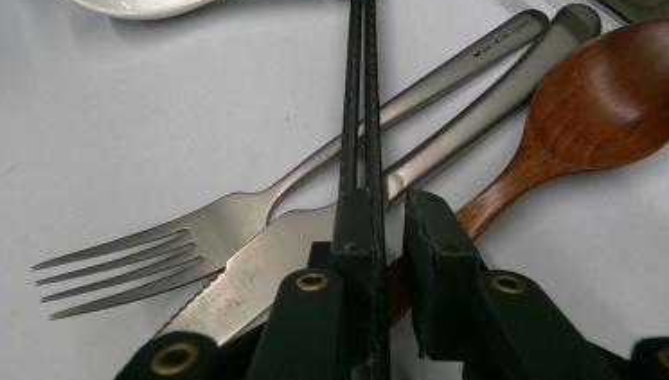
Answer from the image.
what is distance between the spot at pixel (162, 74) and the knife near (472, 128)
It comes to 12.7 cm.
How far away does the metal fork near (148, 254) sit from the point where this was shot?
I'd say 12.7 cm.
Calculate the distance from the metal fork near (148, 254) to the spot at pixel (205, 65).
Roughly 8.2 cm in a straight line.
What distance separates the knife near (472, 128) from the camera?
Roughly 13.0 cm.
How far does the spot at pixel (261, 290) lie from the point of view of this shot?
11.6 cm from the camera.
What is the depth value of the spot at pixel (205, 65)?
Looks like 16.5 cm.
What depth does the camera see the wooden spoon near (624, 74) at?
Maybe 11.9 cm.
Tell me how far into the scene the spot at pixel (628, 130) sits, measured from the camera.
That's 11.5 cm.
